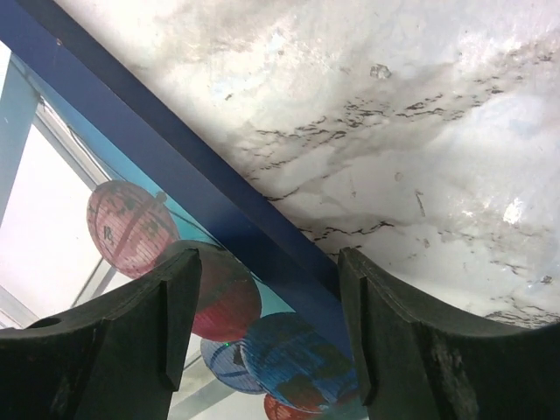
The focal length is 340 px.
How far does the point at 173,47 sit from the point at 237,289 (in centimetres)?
11.2

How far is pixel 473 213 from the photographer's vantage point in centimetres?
13.0

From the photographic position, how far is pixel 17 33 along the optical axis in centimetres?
14.0

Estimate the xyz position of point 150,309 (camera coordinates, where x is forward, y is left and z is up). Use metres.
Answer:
(0.094, 0.036, -0.027)

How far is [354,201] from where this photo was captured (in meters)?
0.14

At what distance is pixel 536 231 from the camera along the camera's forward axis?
0.13 m

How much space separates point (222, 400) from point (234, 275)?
105 millimetres

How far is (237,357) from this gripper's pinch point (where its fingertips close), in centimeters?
7.8

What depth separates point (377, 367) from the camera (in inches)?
3.69

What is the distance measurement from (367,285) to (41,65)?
0.517 feet

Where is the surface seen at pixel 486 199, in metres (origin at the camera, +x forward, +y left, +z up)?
(0.127, -0.076, 0.005)

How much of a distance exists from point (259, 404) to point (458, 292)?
136 mm

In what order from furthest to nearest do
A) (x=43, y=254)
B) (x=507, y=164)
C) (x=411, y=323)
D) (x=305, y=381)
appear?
(x=43, y=254), (x=305, y=381), (x=507, y=164), (x=411, y=323)

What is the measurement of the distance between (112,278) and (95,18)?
14.2 centimetres

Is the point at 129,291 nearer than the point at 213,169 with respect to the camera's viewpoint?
Yes

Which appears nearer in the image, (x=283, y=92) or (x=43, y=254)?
(x=283, y=92)

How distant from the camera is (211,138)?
0.15 meters

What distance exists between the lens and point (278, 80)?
133 millimetres

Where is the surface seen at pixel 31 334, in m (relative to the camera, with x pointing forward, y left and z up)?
(0.061, 0.045, -0.022)

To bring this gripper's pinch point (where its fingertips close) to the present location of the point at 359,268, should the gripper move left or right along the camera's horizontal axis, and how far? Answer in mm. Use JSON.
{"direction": "right", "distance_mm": 32}

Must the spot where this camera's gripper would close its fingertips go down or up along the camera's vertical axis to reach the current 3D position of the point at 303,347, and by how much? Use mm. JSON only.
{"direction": "down", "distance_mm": 48}

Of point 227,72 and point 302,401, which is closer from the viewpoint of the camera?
point 227,72

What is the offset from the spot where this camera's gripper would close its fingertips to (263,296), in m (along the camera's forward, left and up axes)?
(0.021, 0.003, -0.022)

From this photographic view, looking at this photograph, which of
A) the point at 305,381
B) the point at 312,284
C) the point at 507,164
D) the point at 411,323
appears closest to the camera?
the point at 411,323

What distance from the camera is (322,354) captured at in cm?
16.9

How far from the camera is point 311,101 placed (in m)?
0.13

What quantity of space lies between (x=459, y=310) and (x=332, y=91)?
0.284 feet
